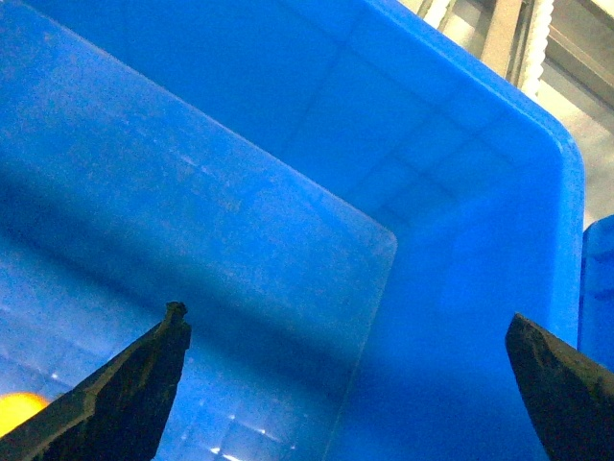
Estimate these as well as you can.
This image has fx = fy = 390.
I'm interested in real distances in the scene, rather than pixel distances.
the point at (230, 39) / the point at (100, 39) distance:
12.2 cm.
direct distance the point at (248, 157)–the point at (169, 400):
24.4 cm.
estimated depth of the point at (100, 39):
28.5 cm.
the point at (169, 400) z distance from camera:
9.1 cm.
